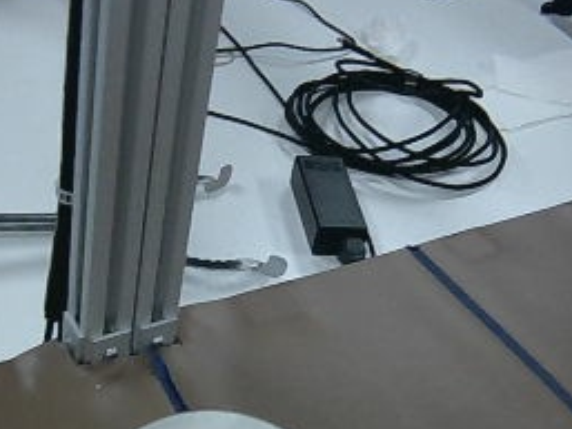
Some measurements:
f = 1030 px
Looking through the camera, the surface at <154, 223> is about 0.576 meters away.
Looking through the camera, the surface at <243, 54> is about 1.132 meters away.
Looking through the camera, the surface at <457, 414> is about 0.648 meters away.
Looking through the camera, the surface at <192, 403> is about 0.612 meters away.
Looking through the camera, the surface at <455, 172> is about 1.018 meters away.
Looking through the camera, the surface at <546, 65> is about 1.240 meters away.
